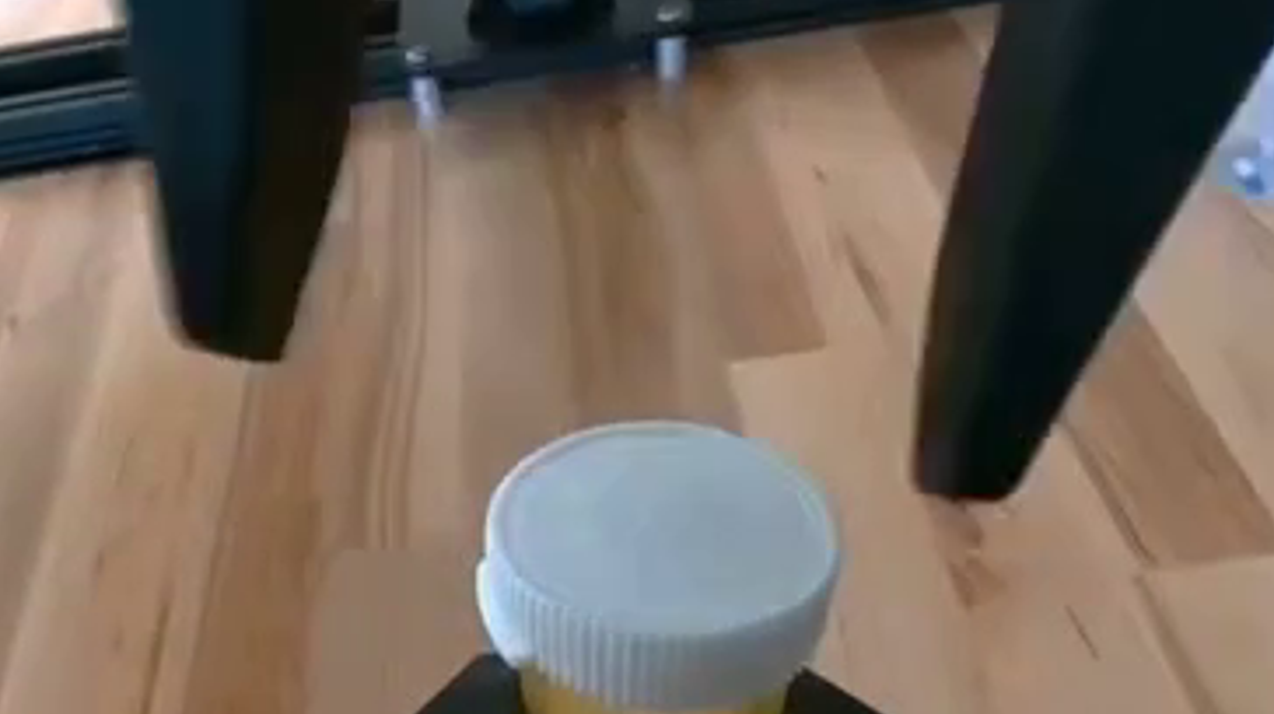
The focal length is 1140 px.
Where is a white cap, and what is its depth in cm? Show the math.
Pixel: (659, 572)
Endpoints: (481, 567), (838, 567)
Apparent size = 838 - 481 = 357 px
Physical size: about 2.7 cm
Depth = focal length * physical size / apparent size = 1140 * 2.7 / 357 = 8.6 cm
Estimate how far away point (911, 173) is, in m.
0.420
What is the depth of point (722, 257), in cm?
40.3
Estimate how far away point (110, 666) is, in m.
0.322
